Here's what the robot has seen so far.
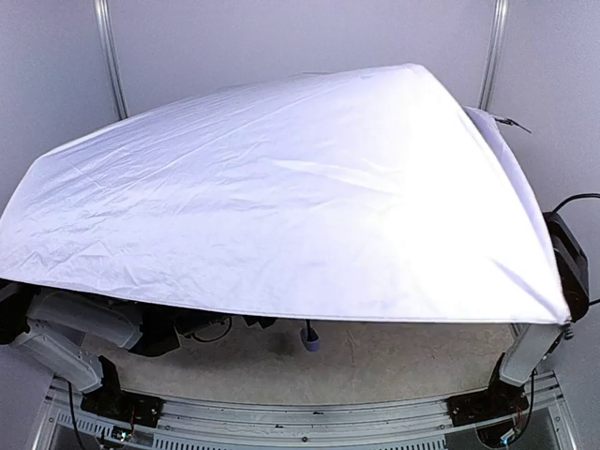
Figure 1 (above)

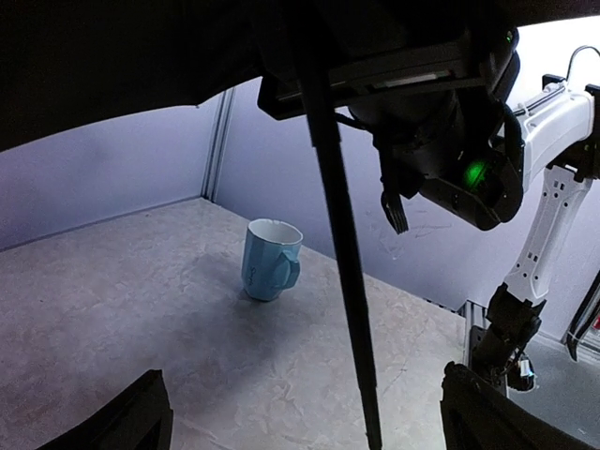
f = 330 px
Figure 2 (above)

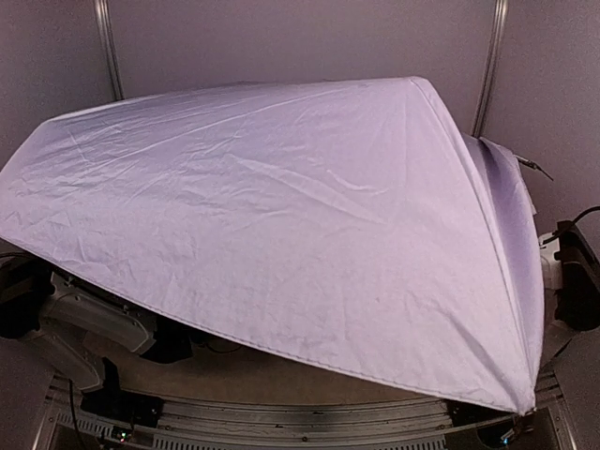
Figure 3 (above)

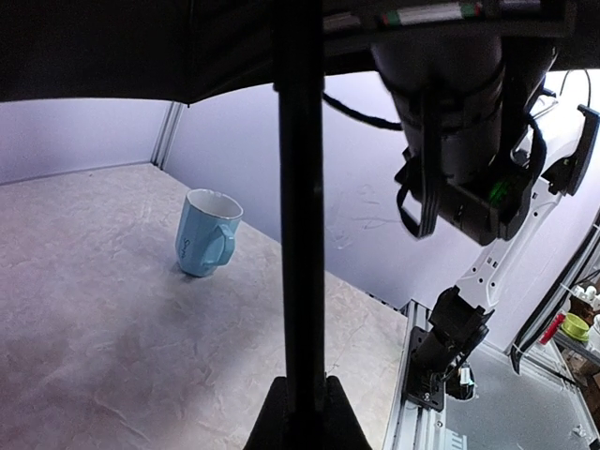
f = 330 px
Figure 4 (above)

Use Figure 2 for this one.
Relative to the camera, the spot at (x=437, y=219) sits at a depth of 0.672 metres.
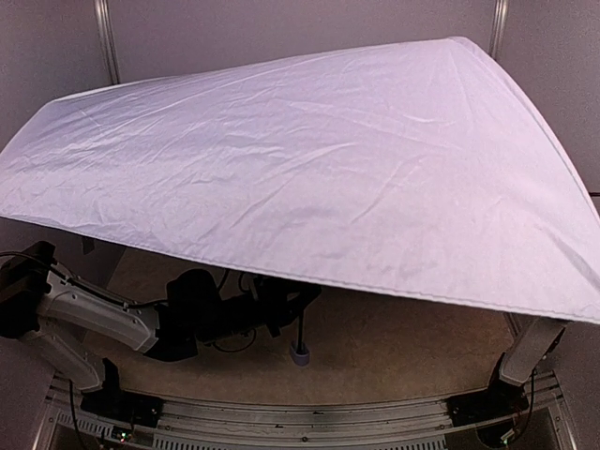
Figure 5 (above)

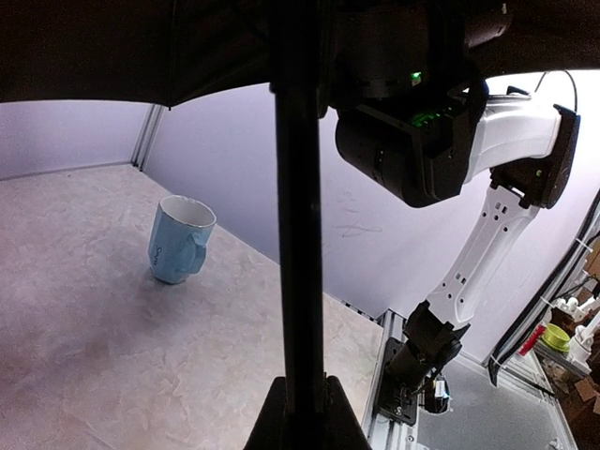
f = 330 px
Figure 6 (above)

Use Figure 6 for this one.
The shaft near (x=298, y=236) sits 0.059 metres from the camera.
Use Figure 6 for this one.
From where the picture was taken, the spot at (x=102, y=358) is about 0.292 metres away.
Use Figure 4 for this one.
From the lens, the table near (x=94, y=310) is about 0.326 metres away.
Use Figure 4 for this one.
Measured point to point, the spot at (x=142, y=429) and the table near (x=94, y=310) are 0.158 metres apart.
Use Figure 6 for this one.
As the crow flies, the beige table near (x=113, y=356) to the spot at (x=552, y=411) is 0.922 metres.
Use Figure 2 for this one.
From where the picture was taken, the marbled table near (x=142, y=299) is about 0.431 metres away.
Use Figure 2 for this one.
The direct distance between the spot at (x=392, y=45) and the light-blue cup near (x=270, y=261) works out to 0.399 metres.
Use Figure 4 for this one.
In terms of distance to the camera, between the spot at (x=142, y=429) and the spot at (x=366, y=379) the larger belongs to the spot at (x=366, y=379).
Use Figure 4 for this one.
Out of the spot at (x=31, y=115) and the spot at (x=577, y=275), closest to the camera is the spot at (x=31, y=115).
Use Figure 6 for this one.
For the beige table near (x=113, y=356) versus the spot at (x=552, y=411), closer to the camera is the beige table near (x=113, y=356).
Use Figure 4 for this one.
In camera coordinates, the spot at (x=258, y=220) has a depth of 0.780 metres.
